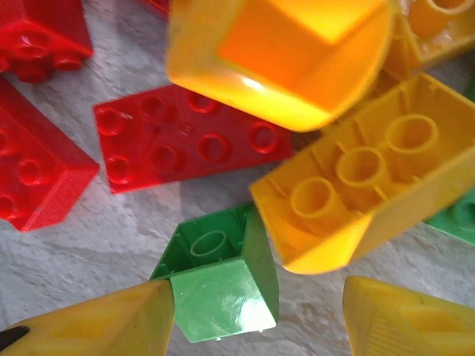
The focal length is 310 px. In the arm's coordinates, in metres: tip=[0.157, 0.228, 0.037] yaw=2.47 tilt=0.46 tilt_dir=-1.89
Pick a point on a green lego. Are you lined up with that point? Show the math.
Green lego: at (217, 263)
Spot straight below the gripper: (258, 293)
Error right in the picture ≈ -0.009 m
Error up in the picture ≈ 0.012 m
Picture right, in the arm's axes = (cos(yaw), sin(yaw)) = (cos(2.47), sin(2.47)) = (-0.783, 0.622)
Picture up, in the arm's axes = (-sin(yaw), cos(yaw)) = (-0.622, -0.783)
Move = error right × picture right + error up × picture up = -0.009 × (-0.783, 0.622) + 0.012 × (-0.622, -0.783) = (0.000, -0.015) m
Target = tip + move = (0.157, 0.228) + (0.000, -0.015) = (0.157, 0.213) m
Distance to move = √(0.000² + (-0.015)²) = 0.015 m
Lined up (within 0.02 m)? 0.015 < 0.02, so yes
